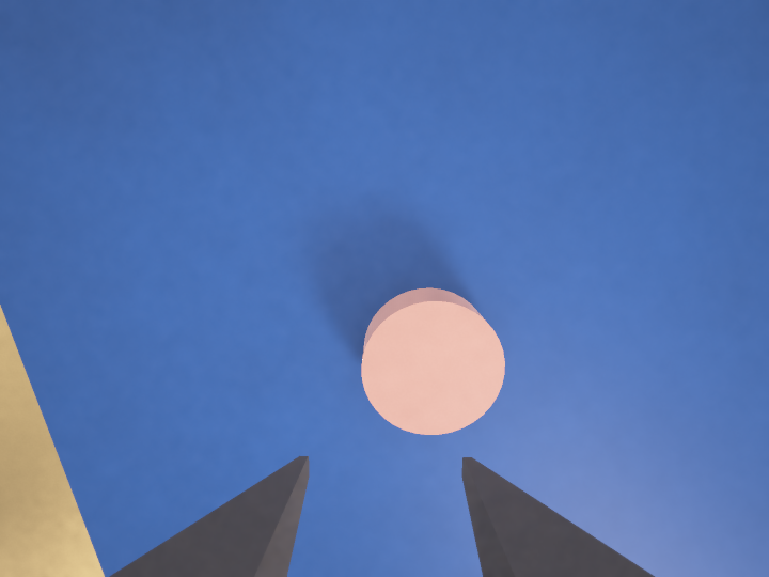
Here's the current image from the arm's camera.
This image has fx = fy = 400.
* **the point at (425, 49) left-right relation to gripper:** right
* **sideways alignment to the point at (6, 250):** 15.0 cm to the left
* **the cylinder forward distance from tips along the approach axis:** 4.0 cm
* **the cylinder lateral offset from jaws:** 1.7 cm to the right
* **forward distance from fingertips along the approach axis to the point at (460, 354):** 4.0 cm
* **claw alignment to the point at (460, 354):** 2.7 cm to the right, 1.7 cm up
* **the cylinder offset above or below gripper aim (wrist camera):** 1.4 cm up
* **the point at (425, 49) forward offset from the fingertips along the approach axis:** 6.0 cm
